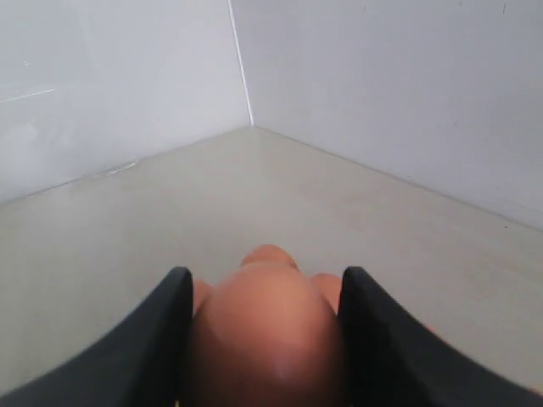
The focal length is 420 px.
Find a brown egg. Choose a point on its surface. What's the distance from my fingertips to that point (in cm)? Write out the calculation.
Where the fingertips would meet: at (268, 296), depth ≈ 12.0 cm
Brown egg: at (266, 343), depth ≈ 8.5 cm
Forward = object depth − fingertip depth = 8.5 − 12.0 = -3.5 cm
Right of the fingertips ≈ 0.0 cm
Down from the fingertips ≈ 0.0 cm
Distance = √(forward² + right² + down²) = √((-3.5)² + 0.0² + 0.0²) = 3.5 cm
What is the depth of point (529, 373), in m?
0.225
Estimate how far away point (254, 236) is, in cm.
41.6
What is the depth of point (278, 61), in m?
0.633
